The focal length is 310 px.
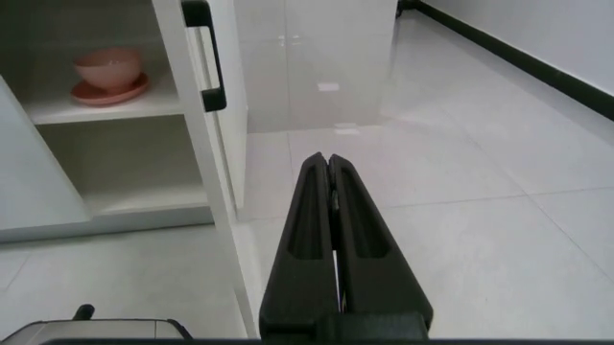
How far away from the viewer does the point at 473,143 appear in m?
1.237

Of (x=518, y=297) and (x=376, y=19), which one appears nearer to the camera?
(x=518, y=297)

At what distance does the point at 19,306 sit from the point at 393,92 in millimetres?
1565

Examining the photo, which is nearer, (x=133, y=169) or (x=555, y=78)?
(x=133, y=169)

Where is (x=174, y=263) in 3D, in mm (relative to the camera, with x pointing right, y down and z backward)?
(-357, 244, -853)

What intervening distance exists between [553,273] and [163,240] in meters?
1.079

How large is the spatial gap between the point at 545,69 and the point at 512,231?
1194 mm

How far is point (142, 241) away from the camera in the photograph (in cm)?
90.2

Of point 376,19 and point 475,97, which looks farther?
point 475,97

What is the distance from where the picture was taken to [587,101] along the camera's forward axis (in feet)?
4.729

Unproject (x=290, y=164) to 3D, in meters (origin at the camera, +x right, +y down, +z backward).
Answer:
(-0.052, -0.036, -1.153)

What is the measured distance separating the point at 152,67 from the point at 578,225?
1324mm

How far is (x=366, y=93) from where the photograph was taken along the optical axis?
1375 millimetres

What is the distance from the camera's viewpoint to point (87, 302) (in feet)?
2.529

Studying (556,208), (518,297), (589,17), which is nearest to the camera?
(518,297)

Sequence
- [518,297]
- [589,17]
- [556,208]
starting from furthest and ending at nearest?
[589,17] → [556,208] → [518,297]

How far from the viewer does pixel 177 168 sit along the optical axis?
3.086 ft

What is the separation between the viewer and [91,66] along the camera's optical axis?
744 millimetres

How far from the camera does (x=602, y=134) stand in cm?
126.8

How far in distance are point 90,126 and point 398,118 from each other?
1.196 meters

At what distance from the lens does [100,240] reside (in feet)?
2.978

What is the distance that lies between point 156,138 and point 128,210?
28.6 cm

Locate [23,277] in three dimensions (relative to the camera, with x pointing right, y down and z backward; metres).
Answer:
(-0.750, 0.275, -0.829)
